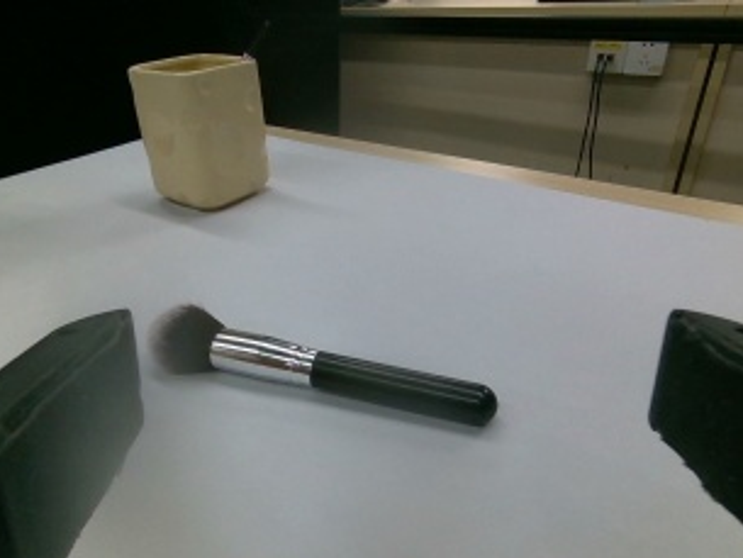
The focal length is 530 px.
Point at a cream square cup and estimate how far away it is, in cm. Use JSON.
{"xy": [196, 91], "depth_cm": 38.4}
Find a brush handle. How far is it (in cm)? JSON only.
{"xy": [456, 400], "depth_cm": 21.7}
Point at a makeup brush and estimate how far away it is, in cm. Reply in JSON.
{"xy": [196, 344], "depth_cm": 25.0}
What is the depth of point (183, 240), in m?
0.391
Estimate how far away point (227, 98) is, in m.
0.404
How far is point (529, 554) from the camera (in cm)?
17.1
